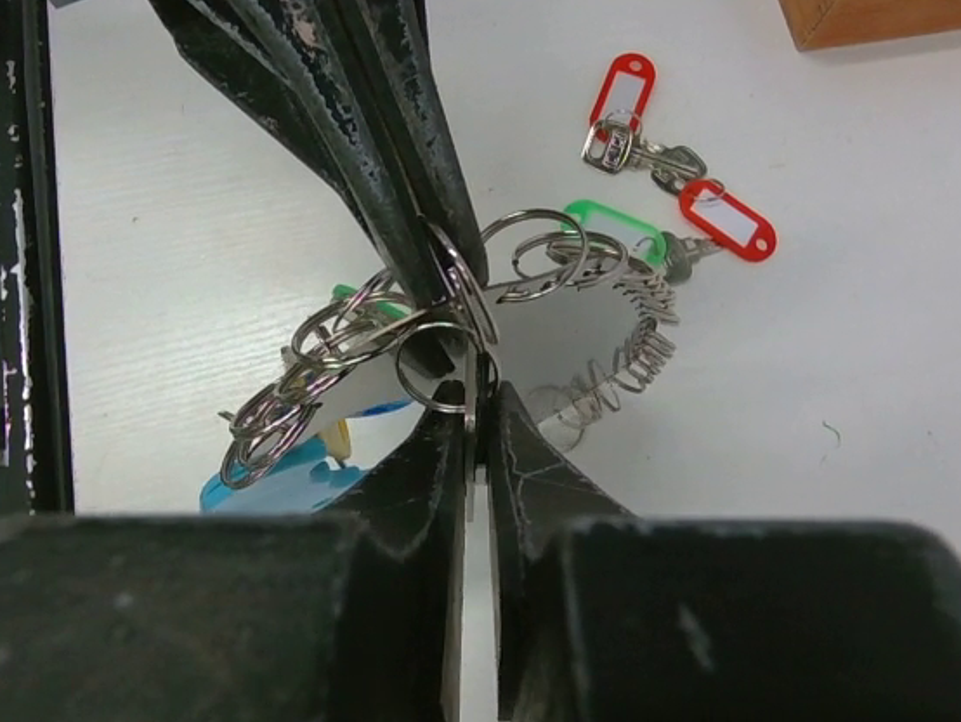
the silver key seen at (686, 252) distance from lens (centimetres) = 30
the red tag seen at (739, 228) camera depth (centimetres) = 30
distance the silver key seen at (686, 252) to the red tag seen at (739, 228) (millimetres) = 28
